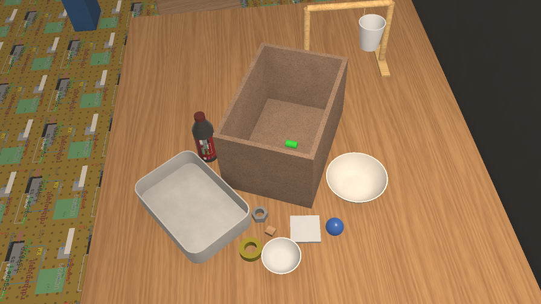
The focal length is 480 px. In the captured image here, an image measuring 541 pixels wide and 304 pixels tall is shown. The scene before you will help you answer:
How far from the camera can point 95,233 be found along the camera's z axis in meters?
1.282

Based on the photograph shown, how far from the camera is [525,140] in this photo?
1.139 meters

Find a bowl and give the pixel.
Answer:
(357,177)

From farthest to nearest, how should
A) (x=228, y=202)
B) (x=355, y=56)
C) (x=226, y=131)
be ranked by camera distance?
(x=355, y=56) → (x=228, y=202) → (x=226, y=131)

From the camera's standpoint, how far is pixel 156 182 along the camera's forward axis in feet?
4.483

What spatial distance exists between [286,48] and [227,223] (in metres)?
0.529

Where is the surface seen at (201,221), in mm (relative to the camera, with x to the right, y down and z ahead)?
(-187, 188, 1287)

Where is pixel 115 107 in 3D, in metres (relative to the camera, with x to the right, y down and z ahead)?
(-0.513, -0.149, 1.577)

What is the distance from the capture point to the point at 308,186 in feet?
4.001

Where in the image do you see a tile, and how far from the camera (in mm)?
(305, 228), 1253 mm

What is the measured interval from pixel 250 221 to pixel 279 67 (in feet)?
1.583

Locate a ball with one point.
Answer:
(334, 226)

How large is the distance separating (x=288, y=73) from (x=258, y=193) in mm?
387

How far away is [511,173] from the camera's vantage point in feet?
3.993

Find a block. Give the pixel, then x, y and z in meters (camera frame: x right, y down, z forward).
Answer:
(270, 231), at (-0.001, 0.208, 1.249)

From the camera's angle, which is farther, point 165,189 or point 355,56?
point 355,56

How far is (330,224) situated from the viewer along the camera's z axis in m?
1.218

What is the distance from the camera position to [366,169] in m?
1.353

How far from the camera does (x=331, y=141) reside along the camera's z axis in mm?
1396

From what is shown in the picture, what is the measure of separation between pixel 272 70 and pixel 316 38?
37.1 cm

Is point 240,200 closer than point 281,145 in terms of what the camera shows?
Yes
